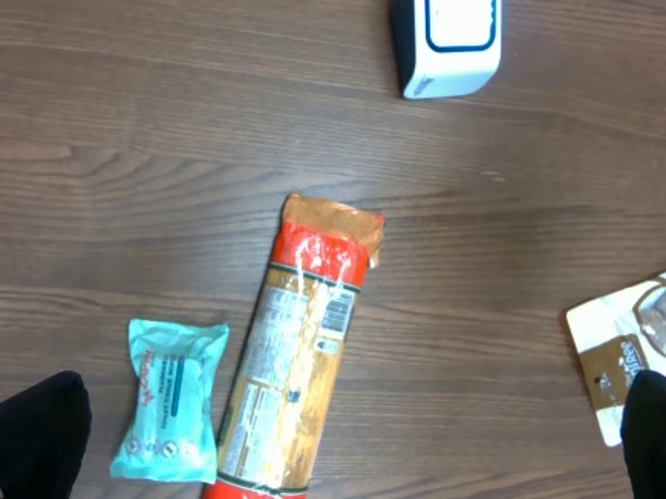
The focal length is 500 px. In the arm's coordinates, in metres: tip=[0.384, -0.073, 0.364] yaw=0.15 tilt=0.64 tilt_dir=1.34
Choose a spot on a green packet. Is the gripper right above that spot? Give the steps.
Green packet: pixel (166, 453)
Going straight down, the gripper lands at: (234, 312)
Offset right in the image ≈ -0.052 m
Offset up in the image ≈ -0.114 m
Image right, in the arm's axes = (cos(yaw), sin(yaw)) = (cos(0.15), sin(0.15)) = (0.989, 0.149)
Image up, in the arm's axes = (-sin(yaw), cos(yaw)) = (-0.149, 0.989)
Move = offset right × image right + offset up × image up = -0.052 × (0.989, 0.149) + (-0.114) × (-0.149, 0.989) = (-0.034, -0.120) m
Target = tip + move = (0.384, -0.073) + (-0.034, -0.120) = (0.350, -0.193) m
Distance to move = √((-0.034)² + (-0.120)²) = 0.125 m
Lined up (within 0.02 m)? 0.125 ≥ 0.02, so no
